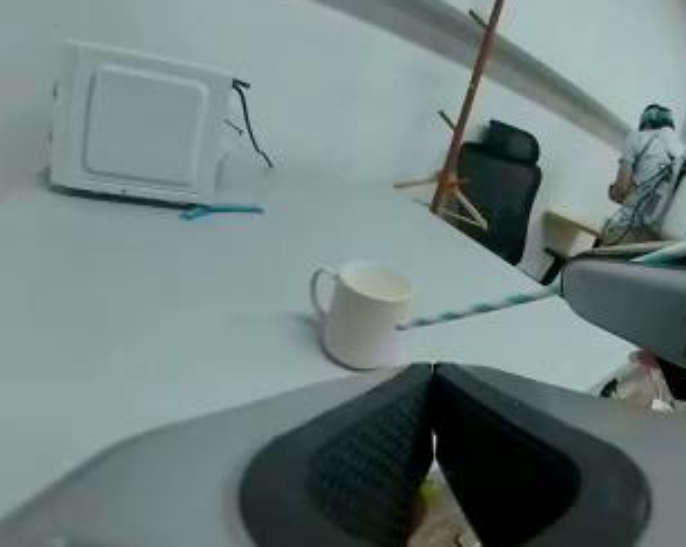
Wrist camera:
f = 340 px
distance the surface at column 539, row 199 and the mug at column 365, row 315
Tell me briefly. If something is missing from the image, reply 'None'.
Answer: approx 185.9 cm
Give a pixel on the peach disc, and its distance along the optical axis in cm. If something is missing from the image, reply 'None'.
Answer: None
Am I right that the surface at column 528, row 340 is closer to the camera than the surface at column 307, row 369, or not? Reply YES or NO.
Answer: NO
